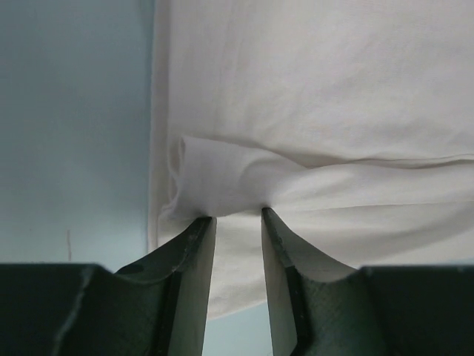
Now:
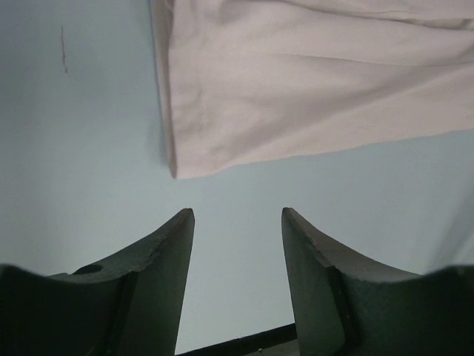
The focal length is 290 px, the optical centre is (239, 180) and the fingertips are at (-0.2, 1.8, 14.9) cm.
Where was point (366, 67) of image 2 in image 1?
[417, 210]
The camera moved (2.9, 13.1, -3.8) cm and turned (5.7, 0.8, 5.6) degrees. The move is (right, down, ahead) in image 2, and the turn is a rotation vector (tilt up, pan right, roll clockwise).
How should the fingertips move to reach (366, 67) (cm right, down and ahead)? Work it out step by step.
Match in image 1: (417, 210)
Lens distortion: small
Without the rotation = (417, 210) rotated by (-5.7, -0.8, -5.6) degrees = (417, 222)
Shift in y = 222 - 67 = 155 px
Pixels from centre = 222 - 180 = 42 px
Depth = (focal length * move down - pixels from centre * move ahead) / shift = (290 * 13.1 - 42 * (-3.8)) / 155 = (3799 - (-159.6)) / 155 = 3958.6 / 155 = 25.5 cm
Right of the camera = (x - centre x) * depth / focal length = (366 - 239) * 25.5 / 290 = 11.2 cm
Down from the camera = (y - centre y) * depth / focal length = (67 - 180) * 25.5 / 290 = -9.9 cm
Offset = (right, down, depth) - fingertips = (11.2, -9.9, 25.5) - (-0.2, 1.8, 14.9) = (11.4, -11.7, 10.6) cm
Would closing now pinch that exact spot? no
